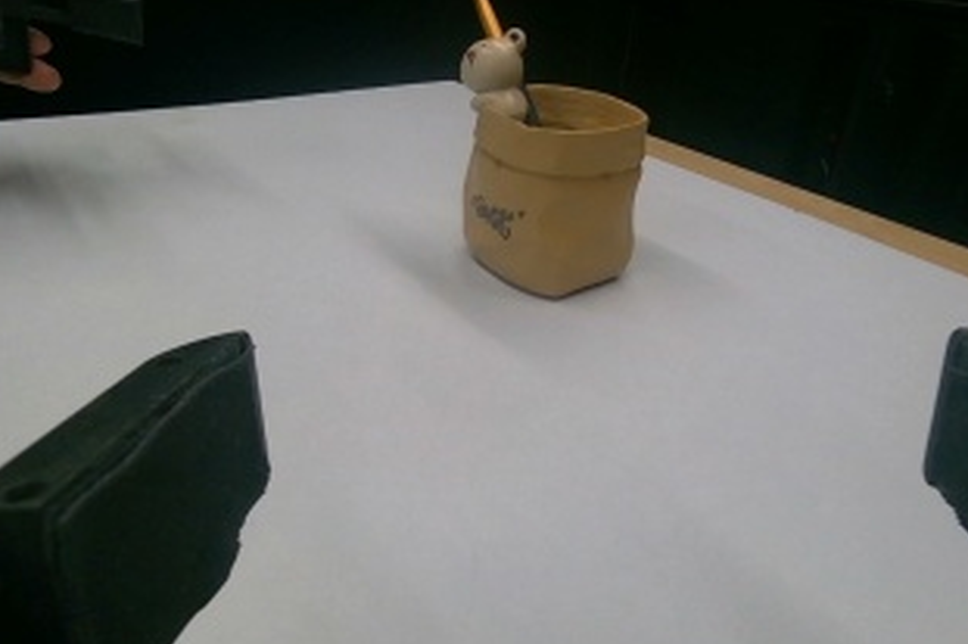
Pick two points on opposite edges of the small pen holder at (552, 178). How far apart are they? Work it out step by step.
Real span: about 7.7 cm
Edge pixels: (465, 181), (632, 200)
Apparent span = sqrt((632 - 465)^2 + (200 - 181)^2) = 168 px
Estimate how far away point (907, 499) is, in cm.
21.1
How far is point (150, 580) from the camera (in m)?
0.07
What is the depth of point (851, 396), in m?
0.26
